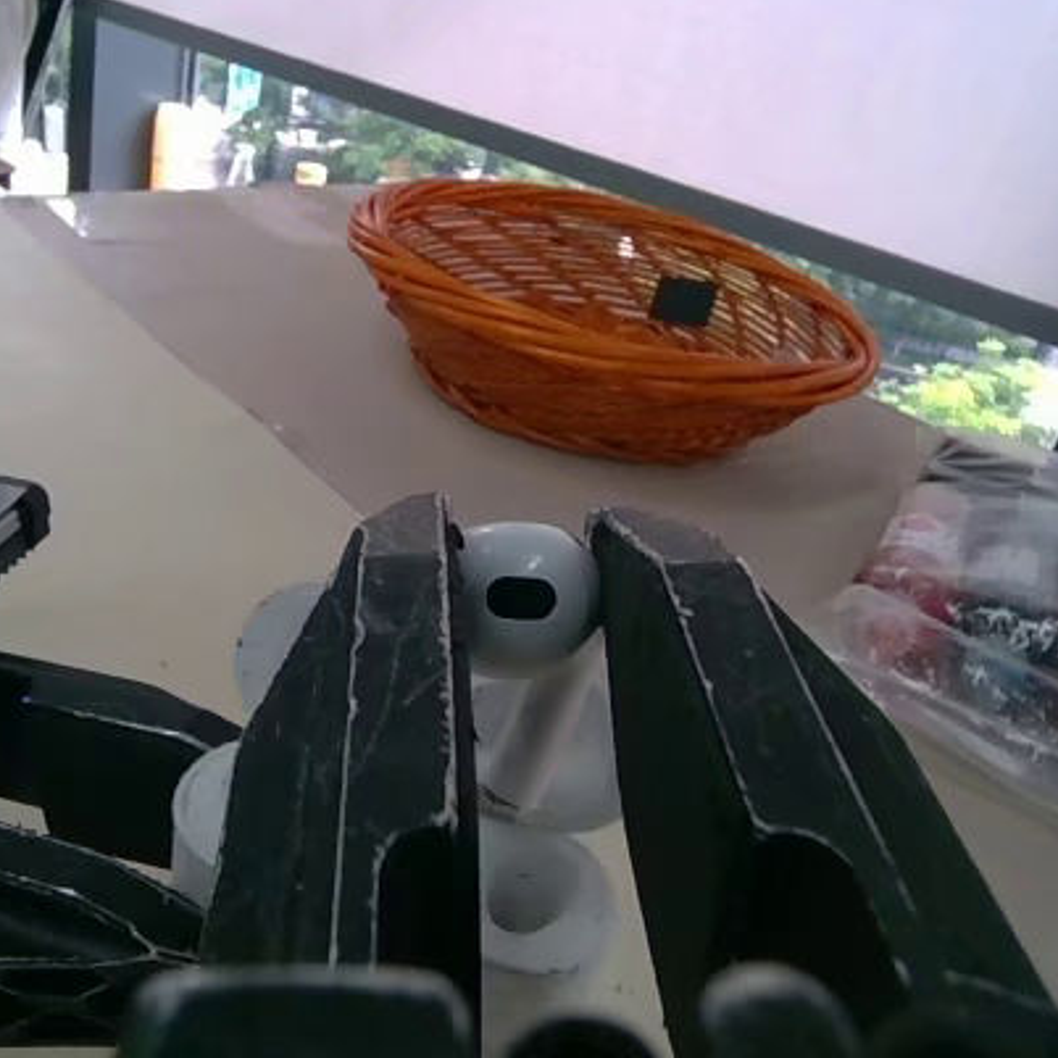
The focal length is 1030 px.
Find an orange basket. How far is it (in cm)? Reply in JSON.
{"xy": [501, 332], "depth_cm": 42.9}
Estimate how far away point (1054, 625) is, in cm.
35.5
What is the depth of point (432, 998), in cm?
4.7
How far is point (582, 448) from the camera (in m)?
0.474
